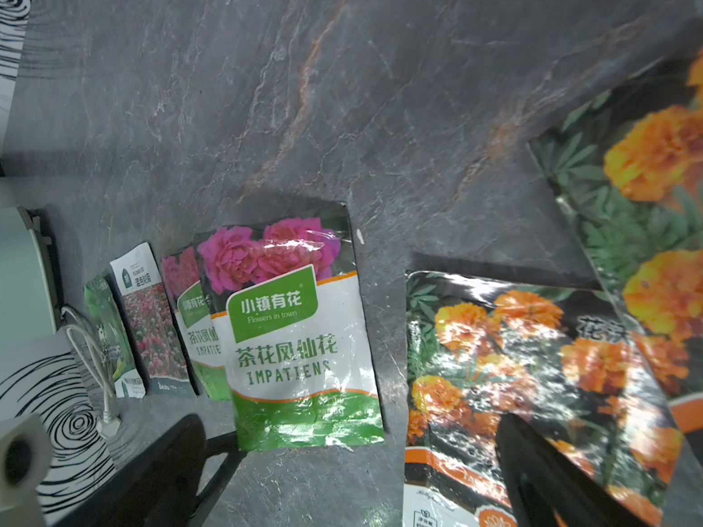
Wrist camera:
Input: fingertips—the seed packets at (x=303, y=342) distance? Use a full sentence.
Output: From the end effector fingertips to the seed packets at (x=303, y=342) it is 3.9 in.
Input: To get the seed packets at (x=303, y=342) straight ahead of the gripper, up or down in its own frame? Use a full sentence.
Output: To aim directly at the seed packets at (x=303, y=342), the end effector must shift, in its own frame, down.
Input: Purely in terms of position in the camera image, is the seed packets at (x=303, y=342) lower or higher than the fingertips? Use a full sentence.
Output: In the camera image, the seed packets at (x=303, y=342) appears higher than the fingertips.
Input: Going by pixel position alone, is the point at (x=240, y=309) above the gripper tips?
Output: Yes.
